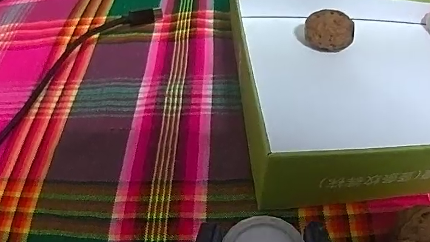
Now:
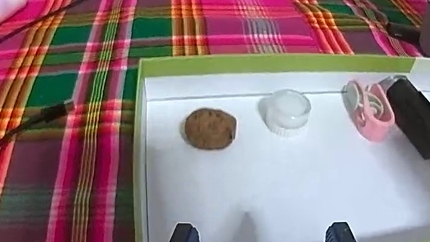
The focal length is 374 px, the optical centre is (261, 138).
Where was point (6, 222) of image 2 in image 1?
[84, 112]
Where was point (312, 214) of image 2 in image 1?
[415, 118]
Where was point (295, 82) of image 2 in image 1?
[385, 6]
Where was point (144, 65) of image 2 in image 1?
out of view
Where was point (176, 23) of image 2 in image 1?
out of view
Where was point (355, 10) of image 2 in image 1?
out of view
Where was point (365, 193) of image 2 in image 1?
out of view
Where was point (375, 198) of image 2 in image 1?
out of view
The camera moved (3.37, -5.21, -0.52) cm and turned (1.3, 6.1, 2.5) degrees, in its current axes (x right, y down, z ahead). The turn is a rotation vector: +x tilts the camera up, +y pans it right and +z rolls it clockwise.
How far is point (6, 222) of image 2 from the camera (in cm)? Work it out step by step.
Same point in image 1: (84, 112)
Lens distortion: too large to triangulate
Estimated depth ≈ 17.1 cm
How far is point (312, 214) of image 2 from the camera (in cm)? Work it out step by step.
Same point in image 1: (415, 118)
Lens distortion: too large to triangulate
Estimated depth ≈ 20.4 cm
